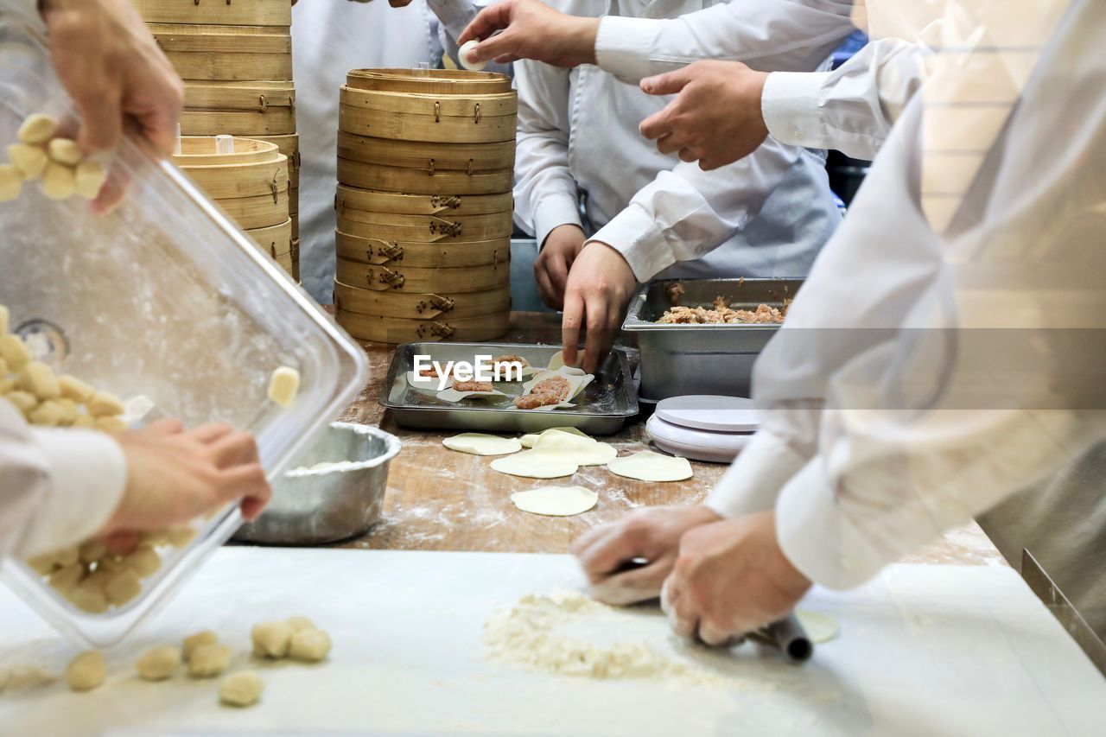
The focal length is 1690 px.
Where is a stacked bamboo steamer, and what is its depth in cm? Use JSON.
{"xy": [425, 205], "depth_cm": 239.0}
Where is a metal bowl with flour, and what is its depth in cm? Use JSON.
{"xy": [330, 489], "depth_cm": 175.5}
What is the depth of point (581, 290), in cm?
231.4
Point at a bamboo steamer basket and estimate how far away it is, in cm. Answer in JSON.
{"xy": [423, 278], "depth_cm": 241.2}
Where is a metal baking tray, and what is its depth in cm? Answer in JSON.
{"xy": [501, 412], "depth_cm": 206.2}
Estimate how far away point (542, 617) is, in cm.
165.8
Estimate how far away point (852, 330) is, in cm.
147.1
